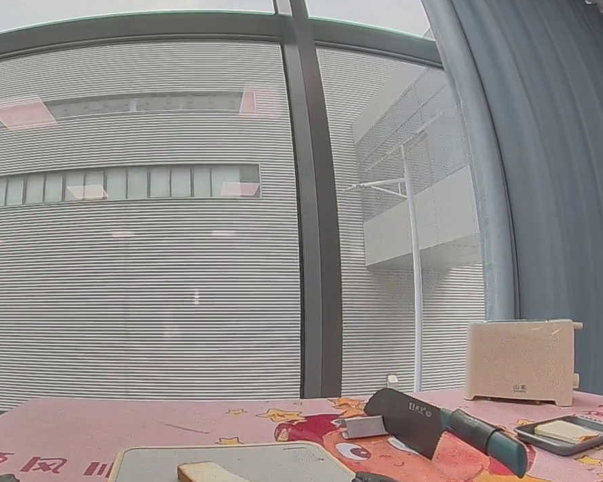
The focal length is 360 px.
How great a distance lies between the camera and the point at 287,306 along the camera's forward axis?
113.2cm

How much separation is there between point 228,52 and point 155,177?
0.56 m

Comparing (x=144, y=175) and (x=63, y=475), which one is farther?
(x=144, y=175)

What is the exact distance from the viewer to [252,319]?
1.09 metres

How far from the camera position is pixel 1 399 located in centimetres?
79.9

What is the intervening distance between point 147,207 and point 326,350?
2.305 feet

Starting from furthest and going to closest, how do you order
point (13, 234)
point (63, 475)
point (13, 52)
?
point (13, 52)
point (13, 234)
point (63, 475)

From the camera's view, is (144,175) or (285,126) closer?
(144,175)

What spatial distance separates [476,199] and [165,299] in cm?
112.4

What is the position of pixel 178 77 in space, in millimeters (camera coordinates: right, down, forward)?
(-395, -592, 1190)

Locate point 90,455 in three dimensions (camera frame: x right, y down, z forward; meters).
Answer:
(-0.236, 0.254, 0.320)

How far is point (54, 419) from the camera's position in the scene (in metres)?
0.43

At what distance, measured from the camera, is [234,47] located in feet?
4.17

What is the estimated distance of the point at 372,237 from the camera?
48.37 inches

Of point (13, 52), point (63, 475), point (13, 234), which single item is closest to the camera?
point (63, 475)

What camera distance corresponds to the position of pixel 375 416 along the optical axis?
1.645 ft

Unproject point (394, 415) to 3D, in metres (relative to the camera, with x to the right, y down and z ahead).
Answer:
(0.143, 0.235, 0.482)

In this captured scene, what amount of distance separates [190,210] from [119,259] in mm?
276

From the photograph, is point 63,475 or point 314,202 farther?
point 314,202

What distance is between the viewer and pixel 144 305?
100.6 centimetres

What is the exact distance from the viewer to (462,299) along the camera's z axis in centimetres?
128.7

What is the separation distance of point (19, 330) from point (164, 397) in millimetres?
532

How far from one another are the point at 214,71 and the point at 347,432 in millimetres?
1206
